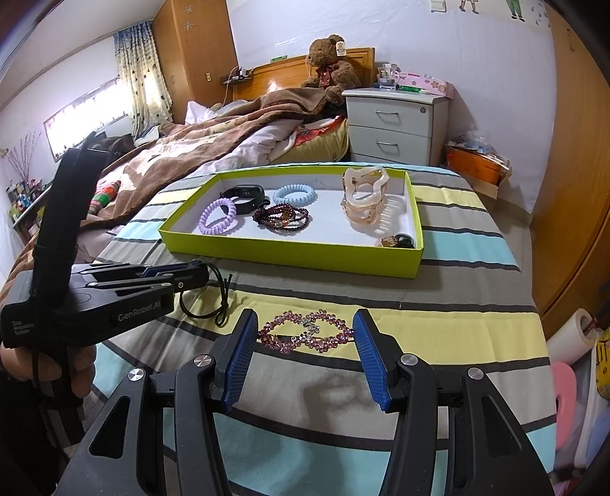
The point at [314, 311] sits 17.6 centimetres from the camera.
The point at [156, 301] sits 11.7 centimetres from the camera.
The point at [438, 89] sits 75.4 centimetres from the camera.
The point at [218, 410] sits 6.3 centimetres from the camera.
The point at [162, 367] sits 14.9 centimetres from the camera.
